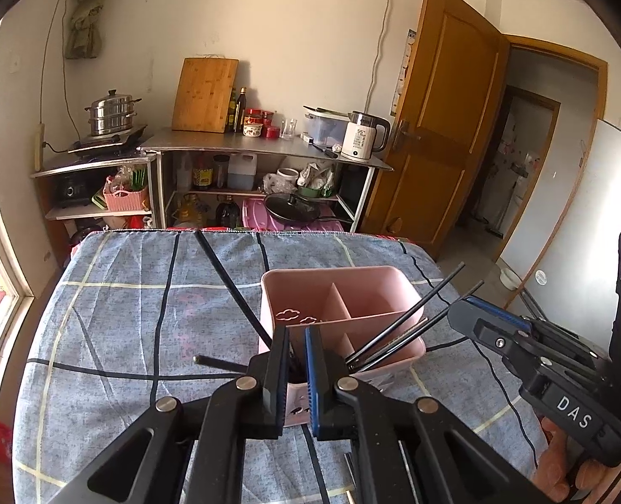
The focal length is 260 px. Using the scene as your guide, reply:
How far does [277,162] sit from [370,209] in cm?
62.6

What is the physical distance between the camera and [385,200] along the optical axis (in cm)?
149.5

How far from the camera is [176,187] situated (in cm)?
130.1

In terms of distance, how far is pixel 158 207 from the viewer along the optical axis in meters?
1.060

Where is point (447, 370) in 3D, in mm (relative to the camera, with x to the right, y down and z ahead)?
(212, 177, 326)

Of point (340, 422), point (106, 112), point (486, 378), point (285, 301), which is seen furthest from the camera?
point (106, 112)

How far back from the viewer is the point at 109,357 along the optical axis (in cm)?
22.9

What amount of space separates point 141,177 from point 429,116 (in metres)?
1.518

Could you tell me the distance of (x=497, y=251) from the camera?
2.416 m

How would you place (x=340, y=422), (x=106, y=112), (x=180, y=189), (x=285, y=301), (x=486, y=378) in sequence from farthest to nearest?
(x=180, y=189), (x=106, y=112), (x=486, y=378), (x=285, y=301), (x=340, y=422)

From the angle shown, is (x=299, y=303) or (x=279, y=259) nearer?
(x=299, y=303)

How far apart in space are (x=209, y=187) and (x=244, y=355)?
4.253 ft

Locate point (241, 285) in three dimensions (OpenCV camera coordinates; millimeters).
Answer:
(-107, 52, 388)

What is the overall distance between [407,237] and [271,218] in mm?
953

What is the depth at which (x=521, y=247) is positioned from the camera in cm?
207.9

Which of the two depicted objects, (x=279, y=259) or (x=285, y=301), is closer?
(x=285, y=301)

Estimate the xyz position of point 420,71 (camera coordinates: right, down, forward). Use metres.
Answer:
(0.592, -0.964, 1.040)

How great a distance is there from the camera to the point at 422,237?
1781 millimetres

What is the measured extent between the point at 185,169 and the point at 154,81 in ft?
1.942

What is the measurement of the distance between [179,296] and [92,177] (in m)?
1.164

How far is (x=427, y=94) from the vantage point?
3.690 feet

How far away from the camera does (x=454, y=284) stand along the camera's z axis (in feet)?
6.110

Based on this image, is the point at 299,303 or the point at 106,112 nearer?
the point at 299,303
